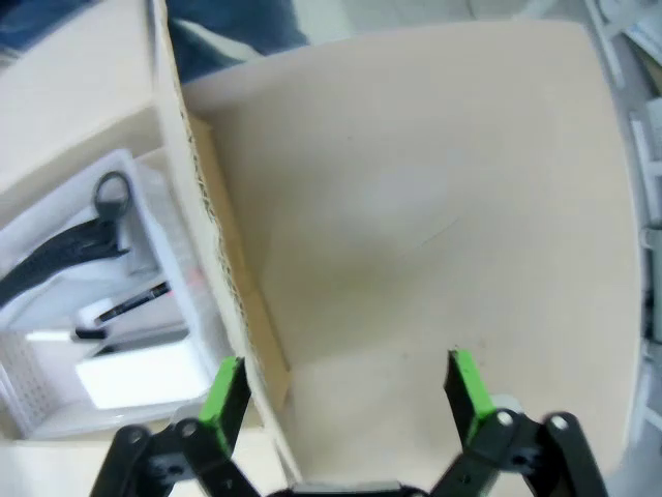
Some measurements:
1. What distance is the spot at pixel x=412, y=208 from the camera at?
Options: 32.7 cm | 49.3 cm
32.7 cm
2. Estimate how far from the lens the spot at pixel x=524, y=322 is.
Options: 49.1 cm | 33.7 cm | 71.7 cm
33.7 cm
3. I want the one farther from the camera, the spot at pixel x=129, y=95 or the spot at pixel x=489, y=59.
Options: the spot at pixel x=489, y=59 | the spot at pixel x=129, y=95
the spot at pixel x=489, y=59
